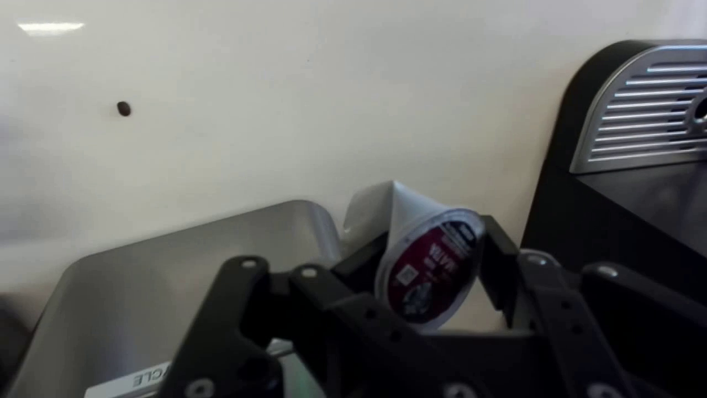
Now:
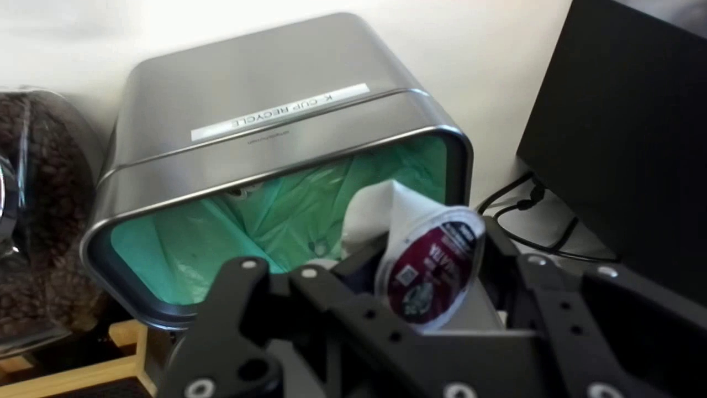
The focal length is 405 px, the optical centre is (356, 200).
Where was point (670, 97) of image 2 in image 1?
hidden
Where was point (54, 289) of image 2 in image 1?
out of view
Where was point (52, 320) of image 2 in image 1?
out of view
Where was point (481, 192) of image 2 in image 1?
hidden
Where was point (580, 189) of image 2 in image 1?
hidden
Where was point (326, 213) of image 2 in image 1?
out of view
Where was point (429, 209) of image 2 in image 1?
moved
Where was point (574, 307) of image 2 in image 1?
on the gripper
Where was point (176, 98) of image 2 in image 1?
[91, 327]
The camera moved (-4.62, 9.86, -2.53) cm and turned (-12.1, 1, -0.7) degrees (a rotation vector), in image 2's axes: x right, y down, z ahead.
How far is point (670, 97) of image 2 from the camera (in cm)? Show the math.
In image 1: hidden, so can't triangulate
Estimated depth ≈ 36.2 cm
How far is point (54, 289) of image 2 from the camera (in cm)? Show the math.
In image 1: out of view, so can't triangulate
Estimated depth ≈ 32.0 cm
